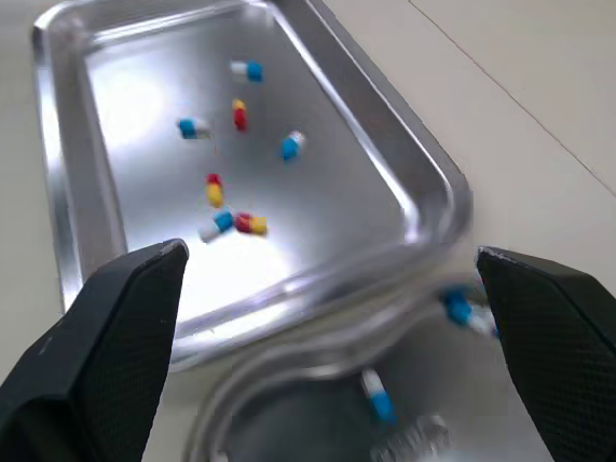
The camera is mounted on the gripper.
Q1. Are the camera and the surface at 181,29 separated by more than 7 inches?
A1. Yes

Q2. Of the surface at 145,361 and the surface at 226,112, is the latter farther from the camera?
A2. Yes

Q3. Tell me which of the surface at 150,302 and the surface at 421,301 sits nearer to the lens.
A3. surface at 150,302

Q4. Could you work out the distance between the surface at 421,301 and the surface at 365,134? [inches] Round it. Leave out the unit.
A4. 5

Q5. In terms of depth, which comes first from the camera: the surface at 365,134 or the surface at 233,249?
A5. surface at 233,249

